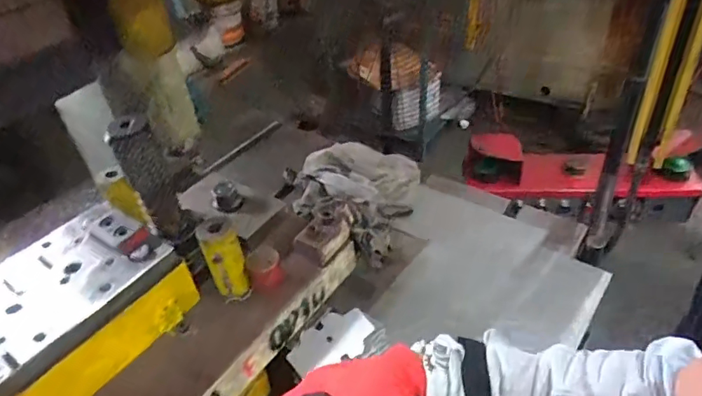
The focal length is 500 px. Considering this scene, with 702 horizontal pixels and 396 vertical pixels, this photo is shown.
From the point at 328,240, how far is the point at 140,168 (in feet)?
0.763

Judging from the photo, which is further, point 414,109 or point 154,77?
point 414,109

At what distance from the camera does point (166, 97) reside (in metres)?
1.072

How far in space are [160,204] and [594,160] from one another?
1129mm

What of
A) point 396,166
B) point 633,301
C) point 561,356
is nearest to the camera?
point 561,356

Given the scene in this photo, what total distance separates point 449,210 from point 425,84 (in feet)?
3.673

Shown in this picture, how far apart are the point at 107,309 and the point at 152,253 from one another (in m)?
0.073

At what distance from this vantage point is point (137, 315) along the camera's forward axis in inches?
21.14

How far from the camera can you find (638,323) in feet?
6.370

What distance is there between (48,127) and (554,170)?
129.1 cm

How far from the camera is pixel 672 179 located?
1.233m

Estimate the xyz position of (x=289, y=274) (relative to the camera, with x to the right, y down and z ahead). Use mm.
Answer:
(-77, 95, 628)

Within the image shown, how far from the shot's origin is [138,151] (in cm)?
55.1

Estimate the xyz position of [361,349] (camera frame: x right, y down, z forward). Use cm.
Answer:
(1.3, 18.3, 60.9)

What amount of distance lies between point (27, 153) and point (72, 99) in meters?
0.393

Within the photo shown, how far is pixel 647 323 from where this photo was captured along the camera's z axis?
1947 mm

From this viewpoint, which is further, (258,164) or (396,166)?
(258,164)

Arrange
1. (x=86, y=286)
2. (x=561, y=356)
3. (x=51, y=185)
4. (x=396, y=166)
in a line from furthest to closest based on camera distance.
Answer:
(x=51, y=185) → (x=396, y=166) → (x=86, y=286) → (x=561, y=356)

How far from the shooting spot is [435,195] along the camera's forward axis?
0.902 meters

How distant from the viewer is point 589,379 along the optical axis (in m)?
0.372

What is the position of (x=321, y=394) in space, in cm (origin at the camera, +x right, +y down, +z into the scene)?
(-2.2, 14.8, 38.0)

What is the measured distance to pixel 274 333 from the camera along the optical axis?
22.74 inches
